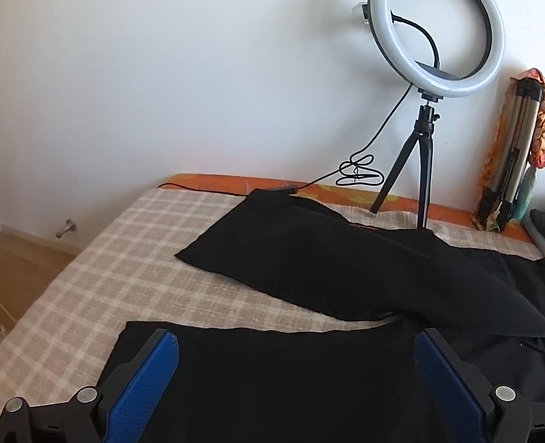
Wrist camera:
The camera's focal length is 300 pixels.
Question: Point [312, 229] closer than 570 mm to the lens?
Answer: yes

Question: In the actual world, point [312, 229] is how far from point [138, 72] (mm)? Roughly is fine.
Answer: 508

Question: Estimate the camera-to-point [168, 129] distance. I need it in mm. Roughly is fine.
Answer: 599

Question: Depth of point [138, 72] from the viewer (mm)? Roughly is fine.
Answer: 544

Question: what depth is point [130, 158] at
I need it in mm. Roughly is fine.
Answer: 660

